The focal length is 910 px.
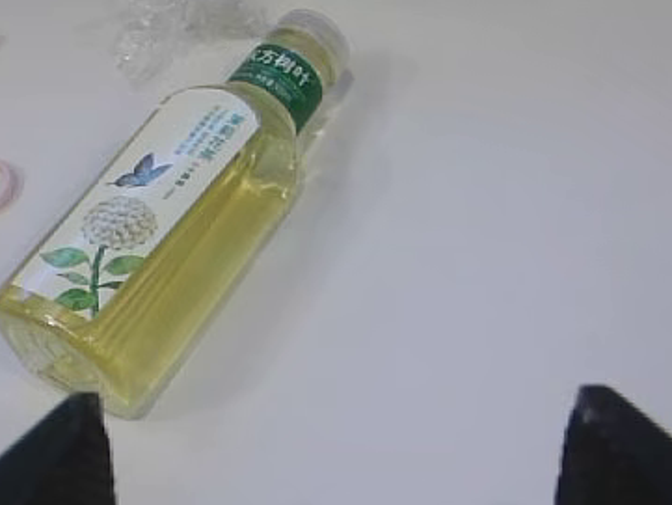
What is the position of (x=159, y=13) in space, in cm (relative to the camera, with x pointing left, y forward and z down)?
(9.9, 50.8, -13.3)

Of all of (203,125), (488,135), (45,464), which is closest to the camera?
(45,464)

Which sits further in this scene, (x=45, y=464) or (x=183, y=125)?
(x=183, y=125)

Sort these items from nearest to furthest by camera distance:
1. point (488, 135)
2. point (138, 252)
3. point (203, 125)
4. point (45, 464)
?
point (45, 464), point (138, 252), point (203, 125), point (488, 135)

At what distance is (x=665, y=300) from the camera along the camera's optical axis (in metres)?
0.385

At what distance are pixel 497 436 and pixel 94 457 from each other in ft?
0.871

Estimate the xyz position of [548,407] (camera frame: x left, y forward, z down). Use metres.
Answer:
(-0.083, 0.360, 0.060)

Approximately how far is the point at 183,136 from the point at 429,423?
151 millimetres

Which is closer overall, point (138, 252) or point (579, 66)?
point (138, 252)

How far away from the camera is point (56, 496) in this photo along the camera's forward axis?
0.097 meters

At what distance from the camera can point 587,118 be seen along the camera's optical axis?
447mm

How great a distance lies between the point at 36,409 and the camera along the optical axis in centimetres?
37.0

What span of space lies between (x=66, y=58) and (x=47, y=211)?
4.14 inches

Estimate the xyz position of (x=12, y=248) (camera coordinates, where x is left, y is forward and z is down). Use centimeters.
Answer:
(14.7, 41.6, -0.2)

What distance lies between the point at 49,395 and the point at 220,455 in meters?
0.076

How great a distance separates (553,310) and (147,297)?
16.8 centimetres

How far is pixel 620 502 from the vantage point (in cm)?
9.9

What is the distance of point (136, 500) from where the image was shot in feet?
1.136

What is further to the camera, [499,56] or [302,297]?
[499,56]

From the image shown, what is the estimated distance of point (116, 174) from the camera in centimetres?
36.1

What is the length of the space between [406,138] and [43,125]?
183 millimetres

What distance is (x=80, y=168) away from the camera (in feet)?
1.454

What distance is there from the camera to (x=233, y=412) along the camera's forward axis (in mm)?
365
